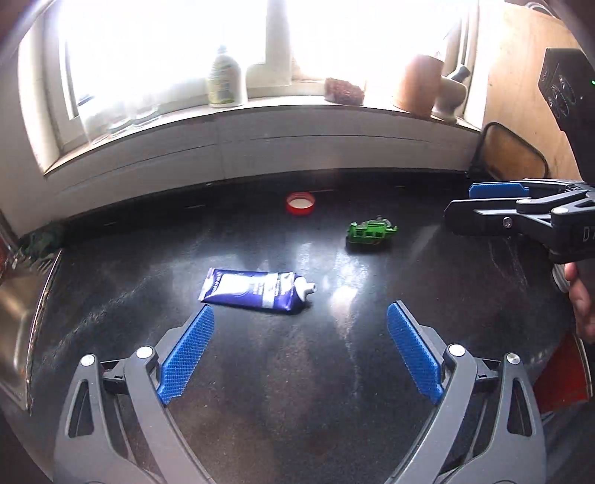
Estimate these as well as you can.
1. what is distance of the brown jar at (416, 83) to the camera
From the lens, the brown jar at (416, 83) is about 32.8 centimeters away.
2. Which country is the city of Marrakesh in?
Morocco
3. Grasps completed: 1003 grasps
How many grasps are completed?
1003 grasps
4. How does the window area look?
Very bright and overexposed
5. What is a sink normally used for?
It is used for washing things such as dishes and hands.
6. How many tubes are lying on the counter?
One
